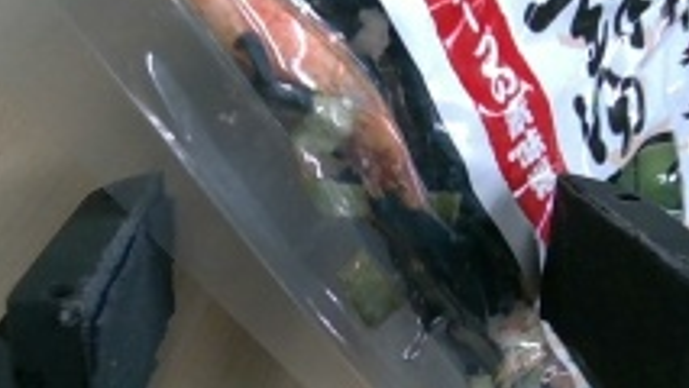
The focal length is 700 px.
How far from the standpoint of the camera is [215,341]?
124 mm

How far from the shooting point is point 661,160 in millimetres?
142

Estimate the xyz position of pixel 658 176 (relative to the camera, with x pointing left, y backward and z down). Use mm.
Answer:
(-60, -140, -4)

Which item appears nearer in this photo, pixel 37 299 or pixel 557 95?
pixel 37 299

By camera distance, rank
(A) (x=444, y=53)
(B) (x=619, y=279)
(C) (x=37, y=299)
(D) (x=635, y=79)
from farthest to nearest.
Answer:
(D) (x=635, y=79), (A) (x=444, y=53), (B) (x=619, y=279), (C) (x=37, y=299)

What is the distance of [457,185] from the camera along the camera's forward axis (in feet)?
0.375

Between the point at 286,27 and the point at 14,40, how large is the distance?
56mm

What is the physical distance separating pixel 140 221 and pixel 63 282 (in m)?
0.018

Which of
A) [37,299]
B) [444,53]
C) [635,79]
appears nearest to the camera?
[37,299]

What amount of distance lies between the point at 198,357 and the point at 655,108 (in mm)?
99

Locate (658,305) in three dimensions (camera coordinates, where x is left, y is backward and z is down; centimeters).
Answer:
(-3.4, -7.8, 1.2)

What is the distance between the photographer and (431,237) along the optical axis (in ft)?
0.375

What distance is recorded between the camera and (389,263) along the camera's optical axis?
0.370ft

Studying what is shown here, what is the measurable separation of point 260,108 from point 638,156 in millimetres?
75

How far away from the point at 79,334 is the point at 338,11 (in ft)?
0.196

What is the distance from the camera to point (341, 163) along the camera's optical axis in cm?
10.6

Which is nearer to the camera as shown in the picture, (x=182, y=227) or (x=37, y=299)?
(x=37, y=299)

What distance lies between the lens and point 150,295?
87mm

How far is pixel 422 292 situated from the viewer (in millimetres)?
116

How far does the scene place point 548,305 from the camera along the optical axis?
103mm

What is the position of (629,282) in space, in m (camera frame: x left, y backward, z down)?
(-0.033, -0.083, 0.010)

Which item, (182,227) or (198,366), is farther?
(198,366)

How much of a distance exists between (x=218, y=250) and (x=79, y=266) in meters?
0.035
